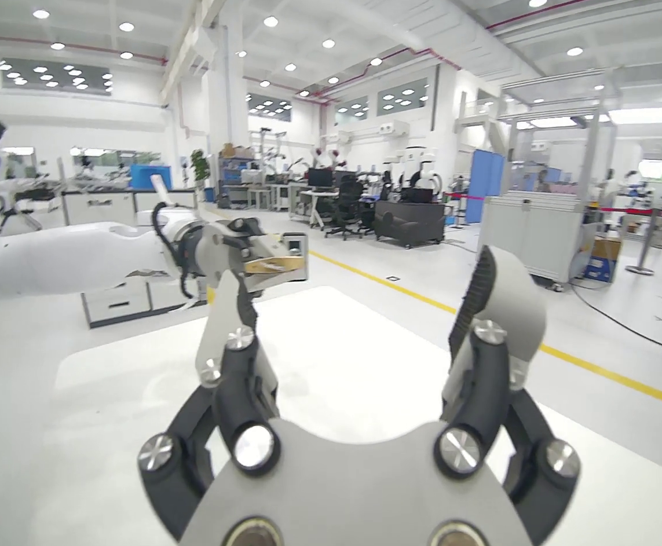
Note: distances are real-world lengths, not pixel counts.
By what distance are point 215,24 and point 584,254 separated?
6387 millimetres

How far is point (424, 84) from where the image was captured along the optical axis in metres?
6.03

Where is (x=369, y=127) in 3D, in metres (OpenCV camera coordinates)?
(0.994, -3.572, 6.560)

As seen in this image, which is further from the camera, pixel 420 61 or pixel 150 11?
pixel 420 61

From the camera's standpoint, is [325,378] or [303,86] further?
[303,86]

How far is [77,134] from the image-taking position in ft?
18.57

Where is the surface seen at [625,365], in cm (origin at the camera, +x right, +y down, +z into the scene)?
(178.7, 57.0, 146.9)

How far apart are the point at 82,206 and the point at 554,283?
13.652ft

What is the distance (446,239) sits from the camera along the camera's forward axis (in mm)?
4889

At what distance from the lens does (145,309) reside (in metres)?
2.09

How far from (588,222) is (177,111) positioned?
7.97 metres

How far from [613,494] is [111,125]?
27.531ft

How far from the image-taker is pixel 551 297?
2442mm

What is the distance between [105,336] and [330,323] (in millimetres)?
1969

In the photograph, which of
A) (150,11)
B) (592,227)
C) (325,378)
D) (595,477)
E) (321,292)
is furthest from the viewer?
(150,11)

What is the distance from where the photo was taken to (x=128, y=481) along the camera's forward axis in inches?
12.34

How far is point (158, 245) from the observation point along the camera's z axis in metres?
0.37

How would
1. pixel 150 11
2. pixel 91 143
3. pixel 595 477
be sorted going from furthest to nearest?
pixel 91 143 → pixel 150 11 → pixel 595 477

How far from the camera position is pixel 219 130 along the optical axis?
4.94 m

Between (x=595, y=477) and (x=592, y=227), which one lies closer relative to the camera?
(x=595, y=477)

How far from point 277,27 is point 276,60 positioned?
1.16 metres

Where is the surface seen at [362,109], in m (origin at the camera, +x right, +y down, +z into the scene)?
(0.822, -4.014, 6.558)

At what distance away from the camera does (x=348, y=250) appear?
4.28m
